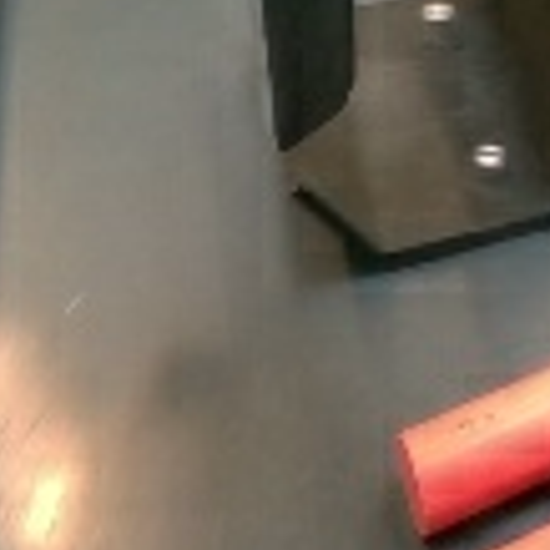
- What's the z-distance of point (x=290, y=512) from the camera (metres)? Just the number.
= 0.236
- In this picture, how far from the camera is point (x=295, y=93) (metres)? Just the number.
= 0.169
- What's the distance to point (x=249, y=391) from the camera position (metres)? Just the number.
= 0.264
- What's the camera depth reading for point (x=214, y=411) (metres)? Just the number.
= 0.262
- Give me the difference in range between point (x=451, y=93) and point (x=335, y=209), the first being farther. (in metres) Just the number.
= 0.054
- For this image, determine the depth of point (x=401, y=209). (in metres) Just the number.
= 0.291
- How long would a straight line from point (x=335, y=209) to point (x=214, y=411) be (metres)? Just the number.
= 0.064
